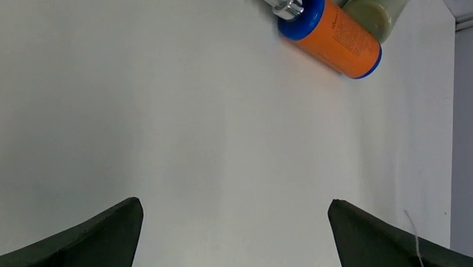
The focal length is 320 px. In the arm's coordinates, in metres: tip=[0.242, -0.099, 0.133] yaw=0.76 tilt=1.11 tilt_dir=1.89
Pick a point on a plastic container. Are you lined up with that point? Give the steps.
Plastic container: at (311, 22)
Spot straight below the gripper: (132, 201)
Error right in the picture ≈ 0.160 m
Error up in the picture ≈ 0.179 m
Picture right, in the arm's axes = (cos(yaw), sin(yaw)) = (cos(0.76), sin(0.76)) = (0.725, 0.689)
Picture up, in the arm's axes = (-sin(yaw), cos(yaw)) = (-0.689, 0.725)
Move = error right × picture right + error up × picture up = 0.160 × (0.725, 0.689) + 0.179 × (-0.689, 0.725) = (-0.007, 0.240) m
Goal = tip + move = (0.242, -0.099) + (-0.007, 0.240) = (0.235, 0.141) m
Distance to move = √((-0.007)² + 0.240²) = 0.240 m
Lined up (within 0.02 m)? 0.240 ≥ 0.02, so no
